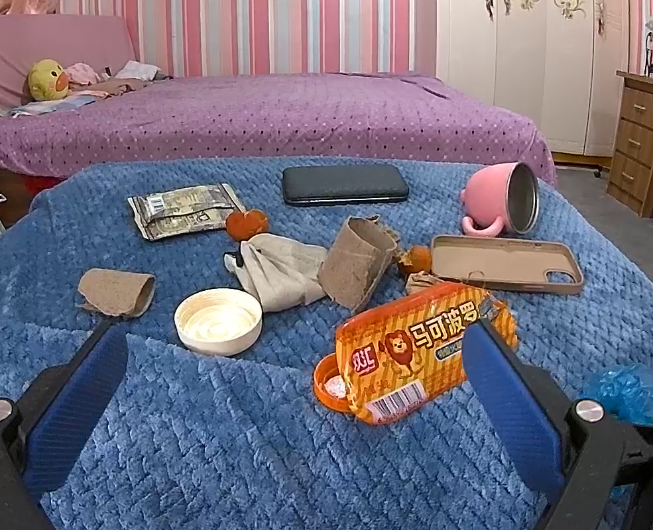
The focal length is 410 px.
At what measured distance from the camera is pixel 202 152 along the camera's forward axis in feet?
3.60

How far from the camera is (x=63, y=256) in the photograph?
0.35 metres

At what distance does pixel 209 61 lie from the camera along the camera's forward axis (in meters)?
2.73

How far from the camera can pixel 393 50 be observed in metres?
2.71

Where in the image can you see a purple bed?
[259, 113]

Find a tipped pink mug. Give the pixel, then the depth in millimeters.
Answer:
[505, 196], 386 millimeters

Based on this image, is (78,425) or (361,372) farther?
(361,372)

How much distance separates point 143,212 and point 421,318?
0.33m

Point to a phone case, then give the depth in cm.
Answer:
[505,264], 36.6 cm

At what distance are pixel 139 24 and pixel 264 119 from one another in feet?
7.83

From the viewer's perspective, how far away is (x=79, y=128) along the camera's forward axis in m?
1.09

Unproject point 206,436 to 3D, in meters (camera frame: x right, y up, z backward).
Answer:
(-0.064, -0.097, -0.206)

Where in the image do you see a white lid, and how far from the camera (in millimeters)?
(218,320), 282 millimeters

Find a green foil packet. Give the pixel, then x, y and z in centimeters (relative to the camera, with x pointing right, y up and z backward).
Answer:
(185,209), at (-15.5, 5.9, -43.2)

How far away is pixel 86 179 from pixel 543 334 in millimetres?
593

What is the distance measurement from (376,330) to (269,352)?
78 millimetres

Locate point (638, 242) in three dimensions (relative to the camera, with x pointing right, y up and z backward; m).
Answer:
(1.456, 0.046, -1.497)

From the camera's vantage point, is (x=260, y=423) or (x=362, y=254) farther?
(x=362, y=254)

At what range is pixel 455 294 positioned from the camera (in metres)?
0.26

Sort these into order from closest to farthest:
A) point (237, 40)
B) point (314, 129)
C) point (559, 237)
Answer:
point (559, 237) < point (314, 129) < point (237, 40)

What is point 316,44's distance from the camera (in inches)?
106.10

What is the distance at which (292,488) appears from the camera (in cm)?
18.1

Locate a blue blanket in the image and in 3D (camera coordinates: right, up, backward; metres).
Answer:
[227,451], at (-0.050, -0.101, -0.198)
